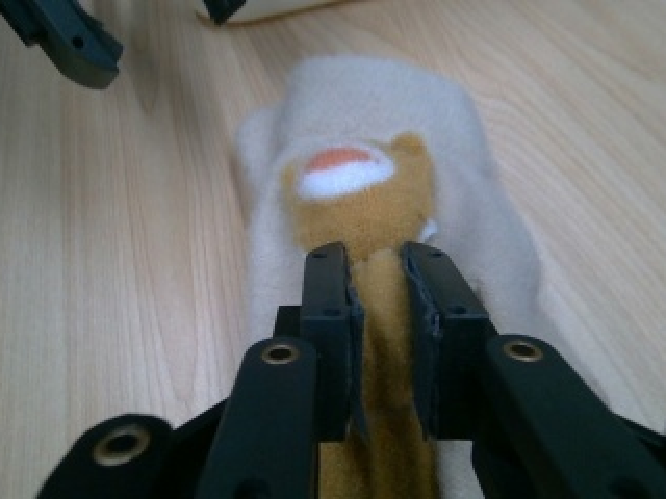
Does point 654,119 lie farther from the camera than point 615,34? Return a boolean.
False

Looking at this photo, what's the depth of point 342,383? Tell me briefly.
3.0 in.

depth of point 146,30
Tell me briefly.
Estimated at 9.9 in.

